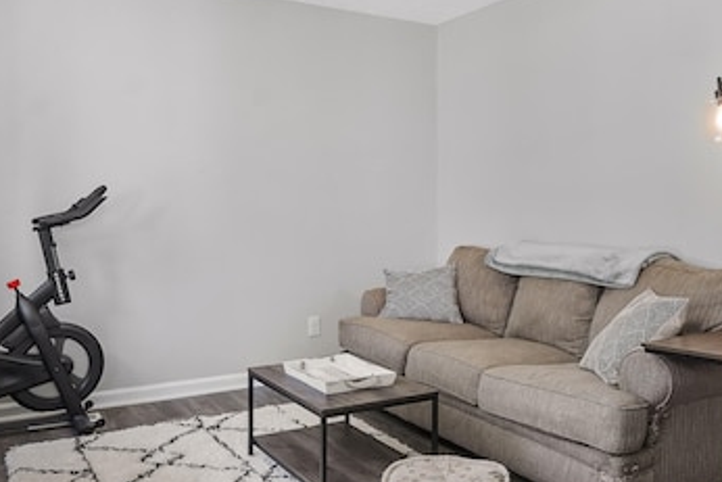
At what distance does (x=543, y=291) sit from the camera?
4.03m

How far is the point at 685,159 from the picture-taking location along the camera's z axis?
3.59m

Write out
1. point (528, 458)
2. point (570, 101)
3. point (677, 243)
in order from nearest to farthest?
1. point (528, 458)
2. point (677, 243)
3. point (570, 101)

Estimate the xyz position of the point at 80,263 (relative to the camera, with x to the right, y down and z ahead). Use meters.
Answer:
(-1.58, 0.13, 4.51)

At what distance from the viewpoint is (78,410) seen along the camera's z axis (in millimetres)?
4098

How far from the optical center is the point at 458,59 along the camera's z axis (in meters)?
5.39

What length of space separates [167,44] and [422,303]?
2202 mm

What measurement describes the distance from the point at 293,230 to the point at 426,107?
140 centimetres

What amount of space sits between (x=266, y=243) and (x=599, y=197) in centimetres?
218

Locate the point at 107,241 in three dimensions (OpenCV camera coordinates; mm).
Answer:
(-1458, -5, 4584)

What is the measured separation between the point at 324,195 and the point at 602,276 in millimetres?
2172

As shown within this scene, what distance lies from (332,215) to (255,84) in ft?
3.34

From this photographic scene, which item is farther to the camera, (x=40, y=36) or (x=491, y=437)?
(x=40, y=36)

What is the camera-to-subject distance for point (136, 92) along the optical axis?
15.2 feet

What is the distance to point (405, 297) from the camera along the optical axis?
15.0 feet

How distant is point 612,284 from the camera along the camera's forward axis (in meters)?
3.65

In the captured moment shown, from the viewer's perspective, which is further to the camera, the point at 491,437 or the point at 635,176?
the point at 635,176

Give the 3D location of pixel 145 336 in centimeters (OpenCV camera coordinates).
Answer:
(-127, 57, 470)

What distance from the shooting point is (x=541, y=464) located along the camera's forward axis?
2.98m

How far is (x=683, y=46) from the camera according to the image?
11.8ft

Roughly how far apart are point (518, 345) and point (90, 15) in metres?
3.07

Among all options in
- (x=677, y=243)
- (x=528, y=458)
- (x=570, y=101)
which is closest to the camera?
(x=528, y=458)
